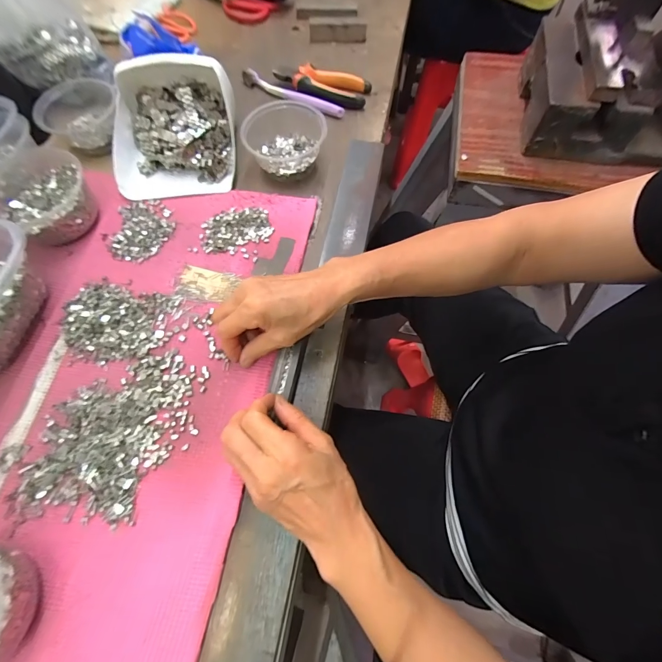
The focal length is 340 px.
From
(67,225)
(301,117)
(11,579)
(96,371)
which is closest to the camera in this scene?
(11,579)

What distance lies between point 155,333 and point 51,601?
239mm

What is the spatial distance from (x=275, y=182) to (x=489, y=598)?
1.841 feet

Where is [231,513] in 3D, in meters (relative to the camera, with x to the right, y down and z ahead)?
(-0.089, 0.163, 0.301)

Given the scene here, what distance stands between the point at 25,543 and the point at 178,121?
48.0cm

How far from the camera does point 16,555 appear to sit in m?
0.271

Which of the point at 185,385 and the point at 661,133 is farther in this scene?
the point at 661,133

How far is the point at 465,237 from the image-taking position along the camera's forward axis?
0.330m

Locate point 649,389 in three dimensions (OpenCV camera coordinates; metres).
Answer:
(0.194, 0.036, 0.206)

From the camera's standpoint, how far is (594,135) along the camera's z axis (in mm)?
473

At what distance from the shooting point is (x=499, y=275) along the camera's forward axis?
36.1 cm

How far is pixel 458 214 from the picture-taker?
578 millimetres

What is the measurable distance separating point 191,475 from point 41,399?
180 mm

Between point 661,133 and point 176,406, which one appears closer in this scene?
point 176,406

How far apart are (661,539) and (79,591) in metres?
0.406

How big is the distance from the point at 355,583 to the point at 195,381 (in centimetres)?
22.8

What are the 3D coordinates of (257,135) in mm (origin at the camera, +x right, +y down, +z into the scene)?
(-100, -267, 463)

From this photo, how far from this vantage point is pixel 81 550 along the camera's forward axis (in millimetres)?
292

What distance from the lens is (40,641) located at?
0.266 meters

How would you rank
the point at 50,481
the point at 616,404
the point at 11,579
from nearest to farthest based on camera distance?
1. the point at 616,404
2. the point at 11,579
3. the point at 50,481

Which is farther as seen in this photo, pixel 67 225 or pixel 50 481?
pixel 67 225

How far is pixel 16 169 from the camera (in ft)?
1.391

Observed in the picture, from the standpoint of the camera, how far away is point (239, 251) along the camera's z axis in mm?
403
